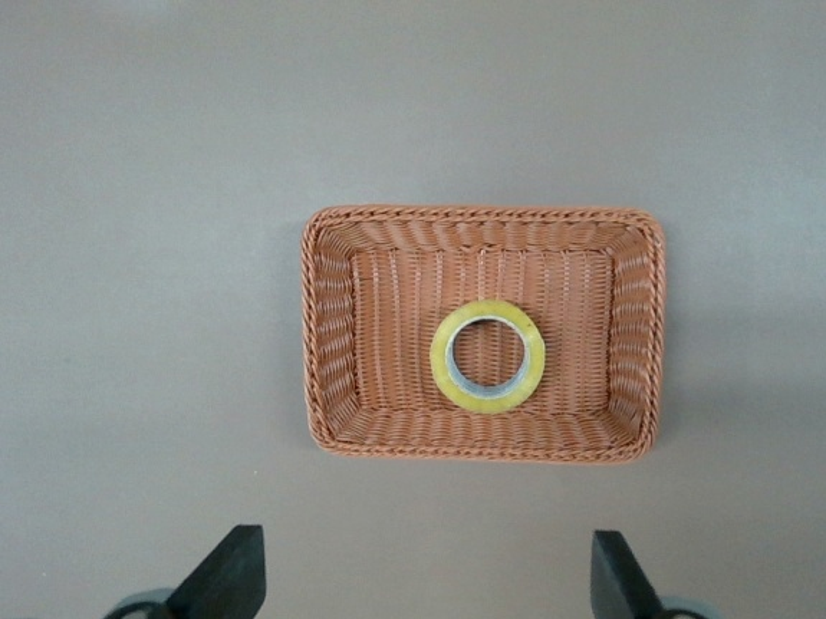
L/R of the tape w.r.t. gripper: right
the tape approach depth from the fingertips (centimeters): 39.4
